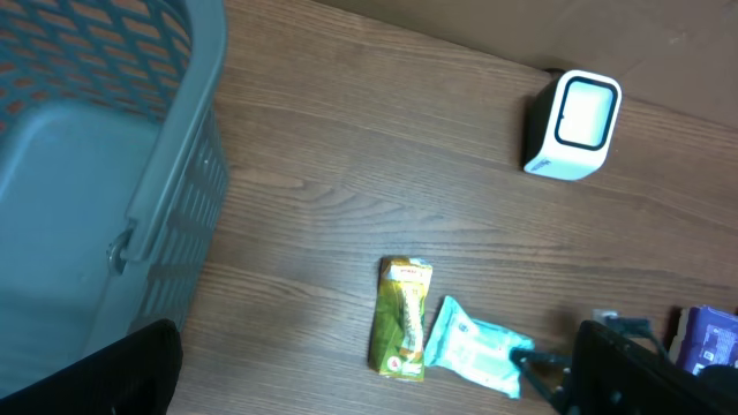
Prompt: How much does the wrist need to advance for the fingertips to be even with the wipes packet at pixel (469, 346)? Tell me briefly.
Response: 10.3 inches or so.

Prompt: What's the remaining forward stroke to the green packet at pixel (396, 351)? Tell me briefly.
Response: Approx. 9.2 inches.

Prompt: Looking through the gripper camera, what's the vertical distance between the gripper's aim line and the wipes packet at pixel (469, 346)? Tell me briefly.
Response: About 10.8 inches down.

Prompt: I'm aiming for the wipes packet at pixel (469, 346): left or right from here? Tell me briefly.
Response: Confirmed: right.

